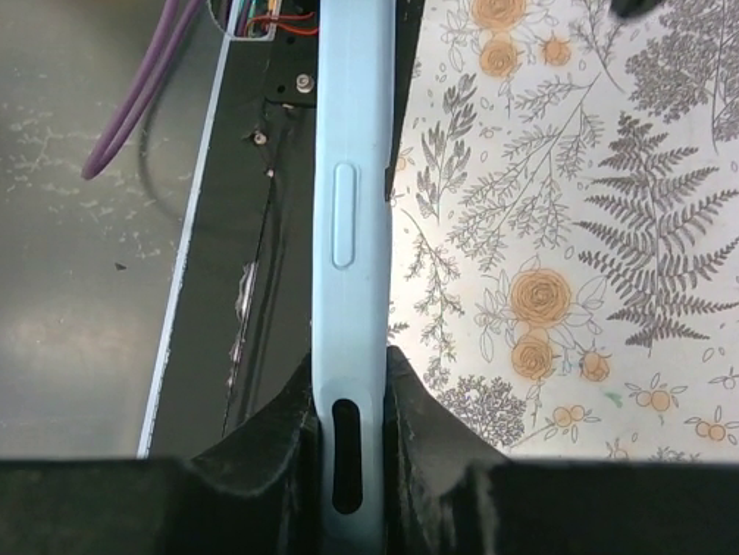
Question: Say which is more distant from the camera: the surface at (x=356, y=72) or the surface at (x=400, y=367).
Answer: surface at (x=400, y=367)

Question: How far away does the surface at (x=275, y=464) sit from the point where this was shot? Use cm. Just the number.
Answer: 7

Question: How far off is the surface at (x=442, y=347) from whoever took this picture? Use cm. Just the number.
Answer: 40

Question: Pick the nearer of the surface at (x=567, y=33) and the surface at (x=354, y=552).
Answer: surface at (x=354, y=552)

Question: Can you estimate how far the surface at (x=275, y=464) is from the surface at (x=354, y=552)? Use cm. Just the number.
Answer: 3

